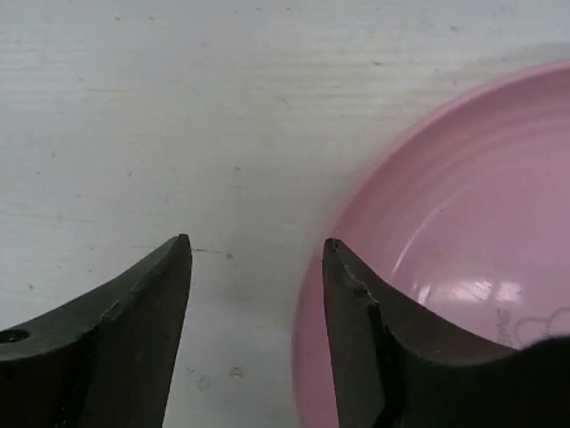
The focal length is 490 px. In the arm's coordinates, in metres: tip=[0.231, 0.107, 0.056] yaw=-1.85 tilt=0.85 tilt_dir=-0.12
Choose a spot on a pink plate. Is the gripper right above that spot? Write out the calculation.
Pink plate: pixel (520, 213)
Spot straight below the gripper: (278, 233)
Offset right in the image ~ 0.086 m
Offset up in the image ~ 0.010 m
Image right, in the arm's axes = (cos(yaw), sin(yaw)) = (cos(-1.85), sin(-1.85)) = (-0.276, -0.961)
Image up, in the arm's axes = (-sin(yaw), cos(yaw)) = (0.961, -0.276)
Move = offset right * image right + offset up * image up = 0.086 * (-0.276, -0.961) + 0.010 * (0.961, -0.276) = (-0.014, -0.085) m
New position = tip + move = (0.231, 0.107) + (-0.014, -0.085) = (0.217, 0.022) m
Distance to move = sqrt((-0.014)**2 + (-0.085)**2) = 0.086 m
Lined up (within 0.02 m)? 0.086 >= 0.02, so no
